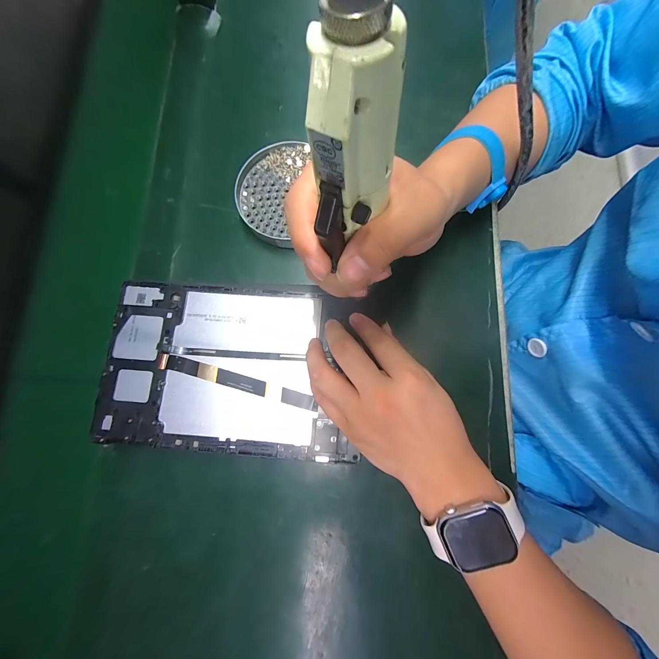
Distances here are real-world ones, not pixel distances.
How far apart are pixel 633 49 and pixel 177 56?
0.461 metres

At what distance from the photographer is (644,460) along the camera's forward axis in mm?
247

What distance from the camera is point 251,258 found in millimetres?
319

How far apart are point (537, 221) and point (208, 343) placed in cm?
142.6

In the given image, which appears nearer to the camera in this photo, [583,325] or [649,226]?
[649,226]

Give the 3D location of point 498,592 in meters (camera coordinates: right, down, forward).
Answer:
(0.118, 0.184, 0.205)

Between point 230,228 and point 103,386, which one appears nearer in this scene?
point 103,386

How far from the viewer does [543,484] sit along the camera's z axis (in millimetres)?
302

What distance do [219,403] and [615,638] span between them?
326 millimetres

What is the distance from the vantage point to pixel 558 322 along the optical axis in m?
0.284

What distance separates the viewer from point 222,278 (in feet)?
1.040

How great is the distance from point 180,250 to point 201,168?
4.16 inches

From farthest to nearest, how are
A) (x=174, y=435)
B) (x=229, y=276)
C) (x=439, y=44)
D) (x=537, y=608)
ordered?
(x=439, y=44)
(x=229, y=276)
(x=174, y=435)
(x=537, y=608)

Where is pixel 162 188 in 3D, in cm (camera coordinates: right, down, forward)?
(-19.1, -16.0, 33.3)

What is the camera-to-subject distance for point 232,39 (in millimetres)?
383

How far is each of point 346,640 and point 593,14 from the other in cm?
55.1

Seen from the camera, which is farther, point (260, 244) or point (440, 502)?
point (260, 244)

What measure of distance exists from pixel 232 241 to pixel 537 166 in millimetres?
314

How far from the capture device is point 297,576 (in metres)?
0.258

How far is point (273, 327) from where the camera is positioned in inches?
10.94

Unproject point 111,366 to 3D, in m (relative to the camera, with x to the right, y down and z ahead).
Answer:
(-0.202, 0.034, 0.272)

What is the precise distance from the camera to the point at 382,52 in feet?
0.274

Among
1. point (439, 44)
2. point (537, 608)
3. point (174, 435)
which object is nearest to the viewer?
point (537, 608)
